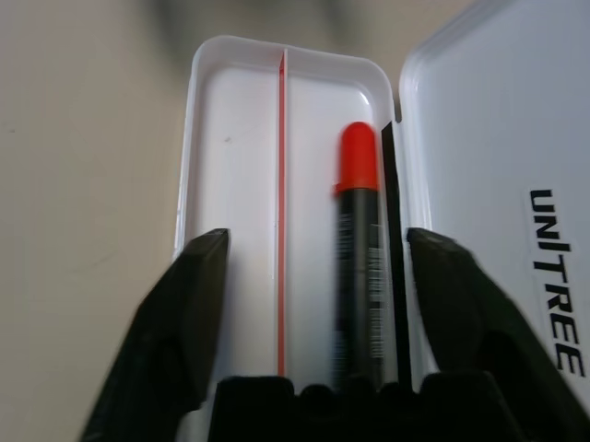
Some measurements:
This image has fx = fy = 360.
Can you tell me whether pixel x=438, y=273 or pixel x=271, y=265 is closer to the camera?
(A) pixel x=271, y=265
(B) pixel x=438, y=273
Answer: B
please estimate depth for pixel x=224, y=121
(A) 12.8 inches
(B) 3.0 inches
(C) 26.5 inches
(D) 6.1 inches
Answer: D
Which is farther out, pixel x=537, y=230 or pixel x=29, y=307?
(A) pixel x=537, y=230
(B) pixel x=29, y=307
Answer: B
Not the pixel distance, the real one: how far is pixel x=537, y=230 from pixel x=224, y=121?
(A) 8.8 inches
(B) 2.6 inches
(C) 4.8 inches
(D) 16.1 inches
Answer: C
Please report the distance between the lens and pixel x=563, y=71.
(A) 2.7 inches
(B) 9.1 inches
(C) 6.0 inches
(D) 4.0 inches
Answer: D
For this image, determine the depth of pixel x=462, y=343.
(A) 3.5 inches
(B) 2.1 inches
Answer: A
